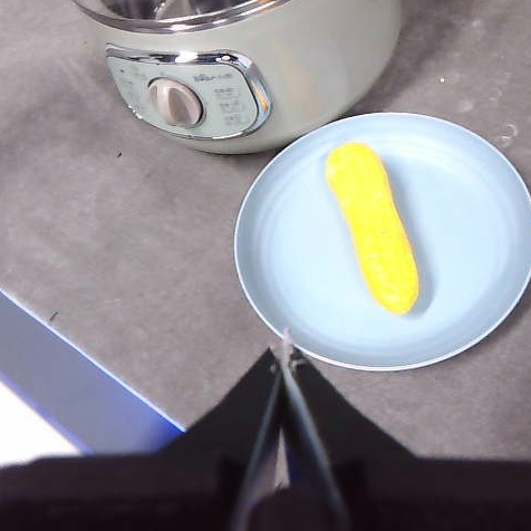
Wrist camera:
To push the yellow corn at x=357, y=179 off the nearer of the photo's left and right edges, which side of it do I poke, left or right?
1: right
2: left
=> 2
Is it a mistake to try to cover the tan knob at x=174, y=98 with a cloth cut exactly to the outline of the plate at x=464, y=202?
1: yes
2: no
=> 2
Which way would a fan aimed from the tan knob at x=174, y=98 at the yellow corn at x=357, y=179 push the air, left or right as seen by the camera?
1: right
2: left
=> 1
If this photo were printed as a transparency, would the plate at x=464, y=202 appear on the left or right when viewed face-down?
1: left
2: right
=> 1
